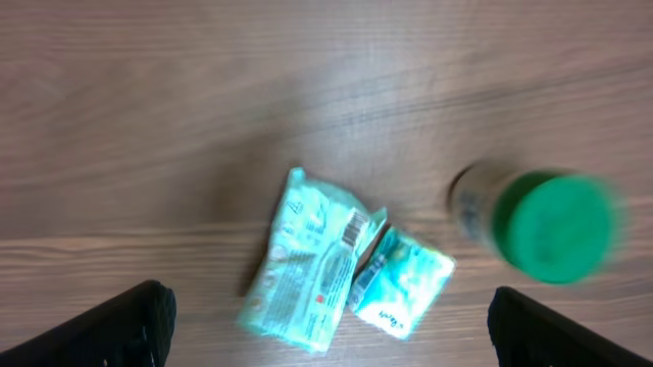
Input: Estimate how far from the lens the point at (349, 125) is. I need it in mm. A rough figure will do. Return JSON.
Output: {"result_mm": 257}
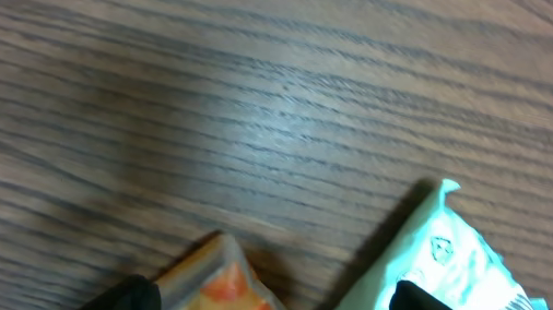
Input: Estimate how far from the lens the point at (200, 12) is. I need it in mm. A rough figure will do. Return JSON.
Output: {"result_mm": 126}
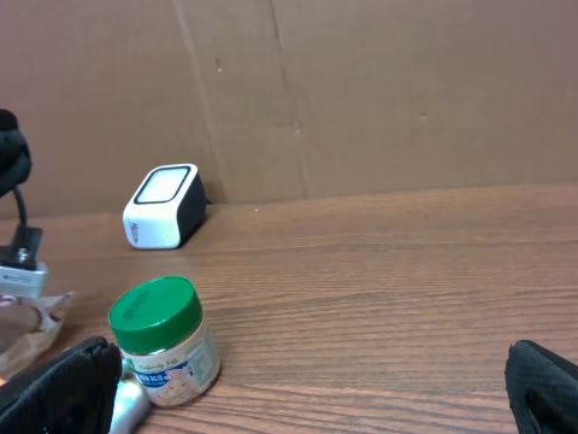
Input: Estimate how far from the lens the point at (9, 228) is. I need it in mm. A rough figure will do. Return JSON.
Output: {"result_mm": 798}
